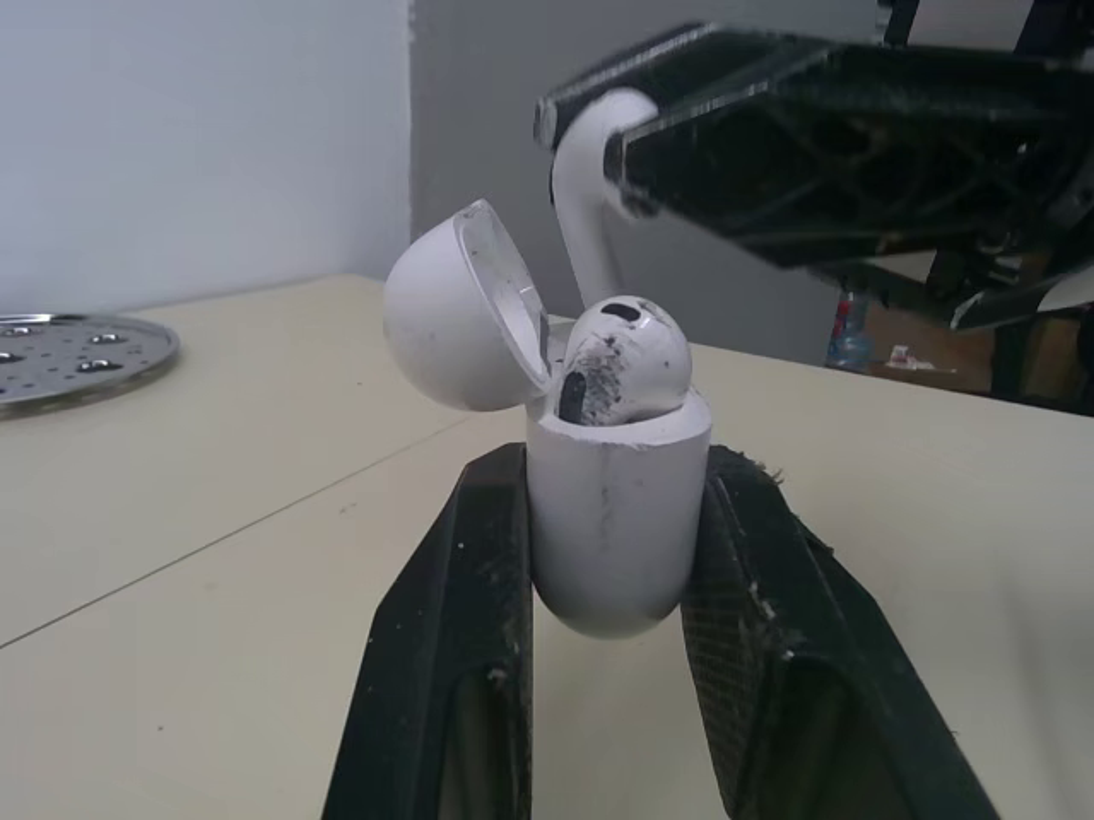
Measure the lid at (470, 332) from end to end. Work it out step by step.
Physical size: about 2.1 cm
Opposite edges: (422, 236), (507, 406)
Apparent size = sqrt((507 - 422)^2 + (406 - 236)^2) = 190 px
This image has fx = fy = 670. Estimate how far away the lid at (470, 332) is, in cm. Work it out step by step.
Depth = focal length * physical size / apparent size = 670 * 2.1 / 190 = 7.4 cm
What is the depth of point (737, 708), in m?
0.06
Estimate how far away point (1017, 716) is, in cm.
21.4
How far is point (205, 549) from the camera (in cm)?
27.5
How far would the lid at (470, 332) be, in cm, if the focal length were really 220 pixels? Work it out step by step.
Depth = focal length * physical size / apparent size = 220 * 2.1 / 190 = 2.4 cm
